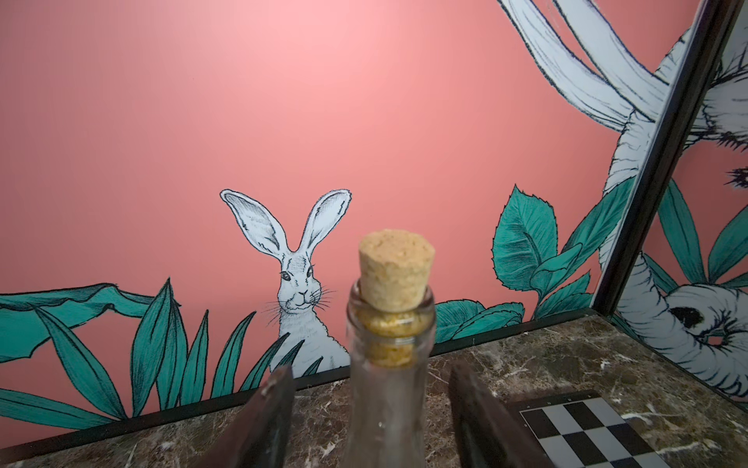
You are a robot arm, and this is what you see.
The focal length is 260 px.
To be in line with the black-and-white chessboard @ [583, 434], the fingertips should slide 10.4 inches to the right.
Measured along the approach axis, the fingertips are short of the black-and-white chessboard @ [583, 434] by 4.6 inches.
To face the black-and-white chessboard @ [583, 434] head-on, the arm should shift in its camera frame down.
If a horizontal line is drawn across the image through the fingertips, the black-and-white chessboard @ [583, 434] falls below it.
